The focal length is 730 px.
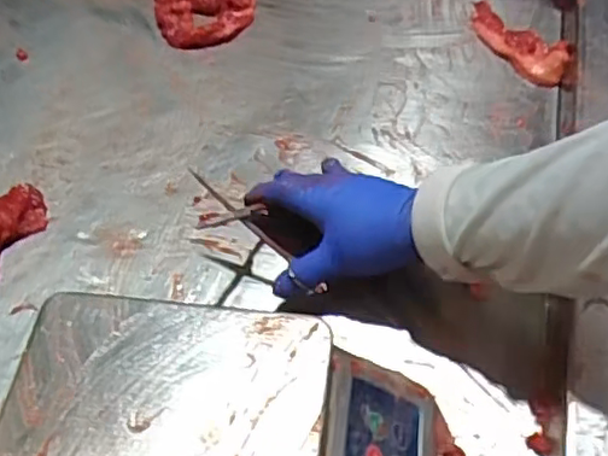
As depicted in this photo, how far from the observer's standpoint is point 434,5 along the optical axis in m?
0.798

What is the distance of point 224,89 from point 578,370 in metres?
0.427

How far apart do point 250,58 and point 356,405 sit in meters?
0.424

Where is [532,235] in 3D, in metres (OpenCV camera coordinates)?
(0.147, 0.005, 0.476)

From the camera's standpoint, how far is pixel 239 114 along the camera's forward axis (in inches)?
28.79

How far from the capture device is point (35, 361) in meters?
0.435

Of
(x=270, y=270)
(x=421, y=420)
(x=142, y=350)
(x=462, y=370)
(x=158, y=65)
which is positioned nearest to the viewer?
(x=142, y=350)

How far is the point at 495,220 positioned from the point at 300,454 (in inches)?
7.92

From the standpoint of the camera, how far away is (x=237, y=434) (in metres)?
0.407

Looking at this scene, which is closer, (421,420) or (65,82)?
(421,420)

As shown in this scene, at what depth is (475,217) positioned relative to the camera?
0.497 metres

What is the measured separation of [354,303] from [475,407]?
4.90 inches

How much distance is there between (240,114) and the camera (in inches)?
28.76

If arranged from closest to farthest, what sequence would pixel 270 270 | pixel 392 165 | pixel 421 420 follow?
pixel 421 420, pixel 270 270, pixel 392 165

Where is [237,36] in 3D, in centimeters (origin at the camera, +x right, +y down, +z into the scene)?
(-7.2, -20.6, 78.5)

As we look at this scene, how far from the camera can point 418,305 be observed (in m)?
0.596

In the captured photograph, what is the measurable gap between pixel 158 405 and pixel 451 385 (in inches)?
9.35

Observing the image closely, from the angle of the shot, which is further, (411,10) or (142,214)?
(411,10)

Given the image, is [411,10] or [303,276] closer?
[303,276]

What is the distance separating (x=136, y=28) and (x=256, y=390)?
1.687ft

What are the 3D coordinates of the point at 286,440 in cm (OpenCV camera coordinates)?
(-1.0, 12.0, 40.9)

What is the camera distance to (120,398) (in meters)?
0.421

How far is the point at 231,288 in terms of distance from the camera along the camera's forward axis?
1.995 feet
